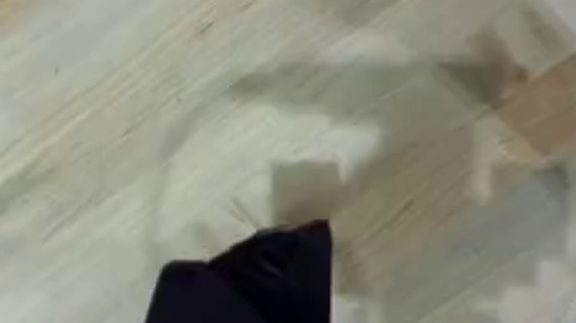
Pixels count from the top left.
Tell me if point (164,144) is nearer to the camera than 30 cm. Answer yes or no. no
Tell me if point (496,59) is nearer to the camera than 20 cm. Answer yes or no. no
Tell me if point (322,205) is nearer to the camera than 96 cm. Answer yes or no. yes
